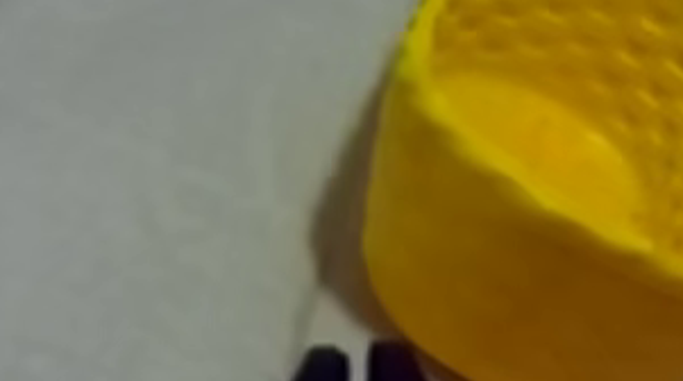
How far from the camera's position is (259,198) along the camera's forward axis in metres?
0.35

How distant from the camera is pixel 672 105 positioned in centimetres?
41.6

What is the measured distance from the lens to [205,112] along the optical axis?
372 millimetres

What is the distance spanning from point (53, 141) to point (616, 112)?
0.896 feet

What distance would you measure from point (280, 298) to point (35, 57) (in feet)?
0.49

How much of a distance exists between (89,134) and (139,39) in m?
0.07

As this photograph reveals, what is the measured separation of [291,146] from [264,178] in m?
0.02

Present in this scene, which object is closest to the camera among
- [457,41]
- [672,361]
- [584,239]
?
[584,239]

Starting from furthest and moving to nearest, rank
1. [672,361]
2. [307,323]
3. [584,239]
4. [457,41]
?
[457,41]
[307,323]
[672,361]
[584,239]

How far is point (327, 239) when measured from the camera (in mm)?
348

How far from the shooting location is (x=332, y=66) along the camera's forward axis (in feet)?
1.37

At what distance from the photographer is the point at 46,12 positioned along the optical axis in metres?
0.38

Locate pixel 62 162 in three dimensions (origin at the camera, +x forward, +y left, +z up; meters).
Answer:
(0.329, 0.108, 0.011)

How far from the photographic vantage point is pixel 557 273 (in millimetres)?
259

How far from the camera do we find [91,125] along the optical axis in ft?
1.14

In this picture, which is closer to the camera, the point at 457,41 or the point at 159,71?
the point at 159,71

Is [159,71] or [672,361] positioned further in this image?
[159,71]

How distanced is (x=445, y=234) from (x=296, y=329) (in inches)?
2.90

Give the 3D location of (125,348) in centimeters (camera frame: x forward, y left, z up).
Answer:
(28.7, 7.2, -5.3)

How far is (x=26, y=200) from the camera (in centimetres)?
31.2

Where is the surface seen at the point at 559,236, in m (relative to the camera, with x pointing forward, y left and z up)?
(0.249, -0.062, -0.014)

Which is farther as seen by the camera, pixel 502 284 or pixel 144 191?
pixel 144 191

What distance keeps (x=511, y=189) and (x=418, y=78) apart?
44mm
